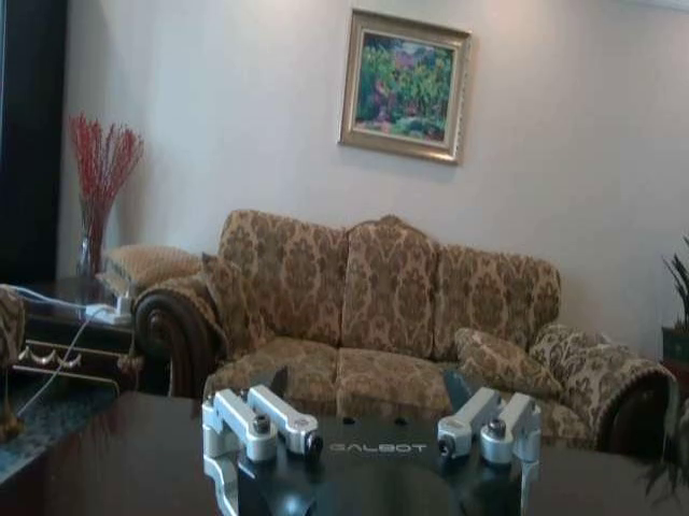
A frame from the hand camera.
- z offset the spot at pixel (x=660, y=273) from the spot at pixel (x=650, y=434) (feet): 3
- the table located at (x=109, y=453) compared to the spot at pixel (x=156, y=246), nearer: table located at (x=109, y=453)
- the spot at pixel (x=493, y=244) camera range (feet): 8
- the spot at pixel (x=359, y=282) distance from lens (feet): 7
- the spot at pixel (x=621, y=221) depth estimate (feet): 8
- lens-to-spot at pixel (x=472, y=185) distance (feet): 8
